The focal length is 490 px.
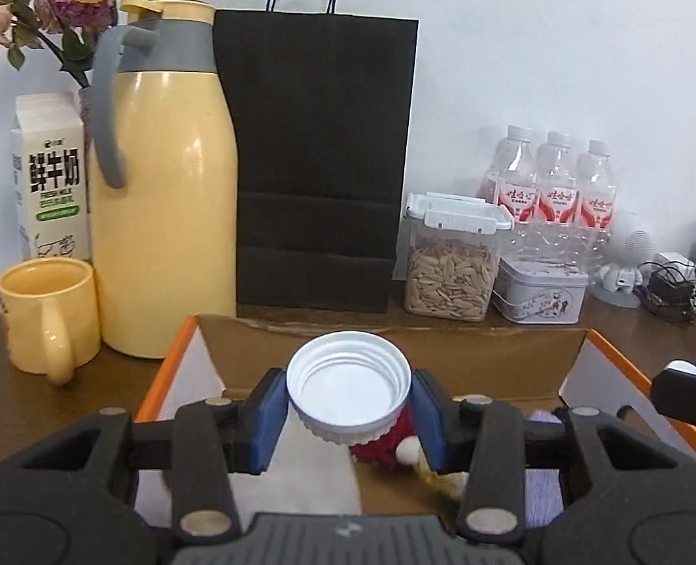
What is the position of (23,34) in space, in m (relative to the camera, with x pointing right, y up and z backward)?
(-0.344, 0.256, -0.381)

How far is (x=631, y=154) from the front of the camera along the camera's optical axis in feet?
2.046

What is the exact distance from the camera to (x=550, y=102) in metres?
0.594

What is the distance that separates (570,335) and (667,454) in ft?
1.092

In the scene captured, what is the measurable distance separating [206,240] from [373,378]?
0.970ft

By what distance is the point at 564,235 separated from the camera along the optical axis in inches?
23.87

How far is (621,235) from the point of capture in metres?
0.615

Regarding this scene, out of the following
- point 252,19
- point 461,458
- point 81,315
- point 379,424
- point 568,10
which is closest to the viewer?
point 461,458

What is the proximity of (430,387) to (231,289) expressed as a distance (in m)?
0.355

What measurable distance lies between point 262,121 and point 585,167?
0.437 m

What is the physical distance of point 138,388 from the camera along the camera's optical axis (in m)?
0.369

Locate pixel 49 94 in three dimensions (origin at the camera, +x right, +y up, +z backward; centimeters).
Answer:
(-32.4, 19.9, -42.7)

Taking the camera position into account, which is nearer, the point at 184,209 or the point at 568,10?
the point at 184,209

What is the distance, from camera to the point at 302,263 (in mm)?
540

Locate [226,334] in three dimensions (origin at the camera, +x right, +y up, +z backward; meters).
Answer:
(-0.091, -0.039, -0.357)

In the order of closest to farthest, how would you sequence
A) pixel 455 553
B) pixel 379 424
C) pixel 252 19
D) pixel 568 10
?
1. pixel 455 553
2. pixel 379 424
3. pixel 252 19
4. pixel 568 10

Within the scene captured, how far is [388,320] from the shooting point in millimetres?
545

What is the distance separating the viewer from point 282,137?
0.500m

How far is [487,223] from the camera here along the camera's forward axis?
0.501m

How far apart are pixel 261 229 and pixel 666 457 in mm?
490

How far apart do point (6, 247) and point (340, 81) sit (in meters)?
0.565

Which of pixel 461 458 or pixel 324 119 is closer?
pixel 461 458

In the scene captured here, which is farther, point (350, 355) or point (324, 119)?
point (324, 119)
